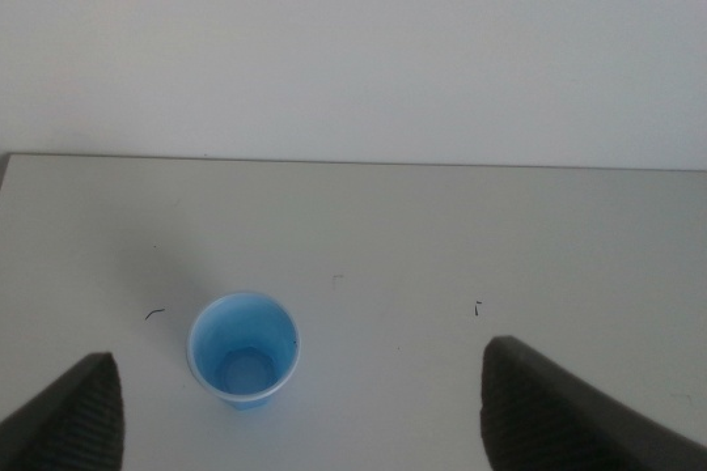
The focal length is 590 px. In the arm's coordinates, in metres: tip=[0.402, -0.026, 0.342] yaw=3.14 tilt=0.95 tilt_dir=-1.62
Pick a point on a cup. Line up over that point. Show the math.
Cup: pixel (245, 346)
Spot straight below the gripper: below the picture
Error right in the picture ≈ -0.022 m
Error up in the picture ≈ 0.136 m
Picture right, in the arm's axes = (cos(yaw), sin(yaw)) = (cos(3.14), sin(3.14)) = (-1.000, 0.002)
Picture up, in the arm's axes = (-sin(yaw), cos(yaw)) = (-0.002, -1.000)
Move = error right × picture right + error up × picture up = -0.022 × (-1.000, 0.002) + 0.136 × (-0.002, -1.000) = (0.022, -0.136) m
New position = tip + move = (0.402, -0.026) + (0.022, -0.136) = (0.424, -0.162) m
Length of the move = √(0.022² + (-0.136)²) = 0.138 m
Lined up before the move (within 0.02 m)? 0.138 ≥ 0.02, so no
